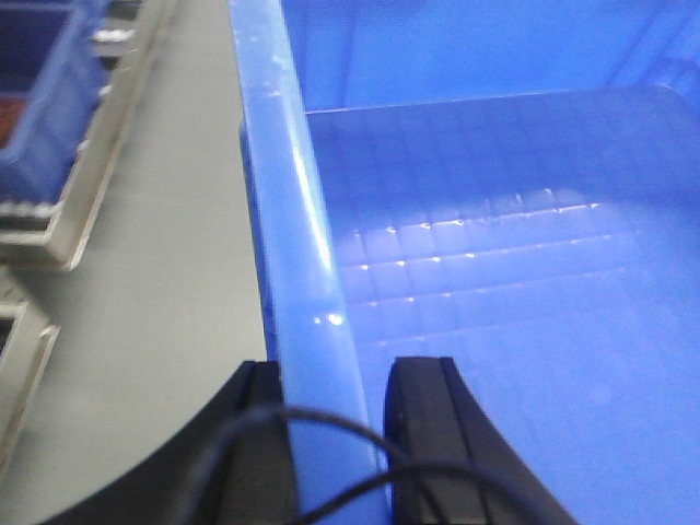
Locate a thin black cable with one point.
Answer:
(310, 415)

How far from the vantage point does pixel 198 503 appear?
6.9cm

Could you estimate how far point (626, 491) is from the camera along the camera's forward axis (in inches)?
9.90

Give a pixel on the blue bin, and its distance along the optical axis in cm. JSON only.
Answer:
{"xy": [492, 275], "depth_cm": 30.5}

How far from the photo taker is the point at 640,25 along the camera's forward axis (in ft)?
1.113

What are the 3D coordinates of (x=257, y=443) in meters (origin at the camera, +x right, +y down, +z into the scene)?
(-0.013, 0.034, 0.089)

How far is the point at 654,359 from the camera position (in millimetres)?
289

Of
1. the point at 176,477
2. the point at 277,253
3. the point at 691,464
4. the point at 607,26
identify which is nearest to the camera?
the point at 176,477

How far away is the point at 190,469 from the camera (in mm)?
75

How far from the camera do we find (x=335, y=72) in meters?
0.331

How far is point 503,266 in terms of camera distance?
30.7cm

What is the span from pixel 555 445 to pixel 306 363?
19.9 cm

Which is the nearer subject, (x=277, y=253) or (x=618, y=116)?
(x=277, y=253)

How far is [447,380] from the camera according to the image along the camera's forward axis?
0.100 metres

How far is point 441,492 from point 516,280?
24.5 centimetres

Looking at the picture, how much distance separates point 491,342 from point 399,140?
0.142 metres

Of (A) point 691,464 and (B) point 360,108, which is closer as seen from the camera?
(A) point 691,464

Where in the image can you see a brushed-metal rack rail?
(100, 164)

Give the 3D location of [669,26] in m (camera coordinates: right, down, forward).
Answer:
(0.210, -0.133, 0.343)

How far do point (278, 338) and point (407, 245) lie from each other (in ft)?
0.663
